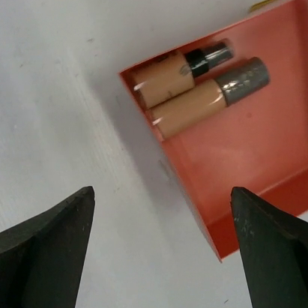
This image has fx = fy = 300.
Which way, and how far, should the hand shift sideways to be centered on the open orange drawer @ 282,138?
0.125m right to line up with the open orange drawer @ 282,138.

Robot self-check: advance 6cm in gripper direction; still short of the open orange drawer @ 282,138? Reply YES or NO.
YES

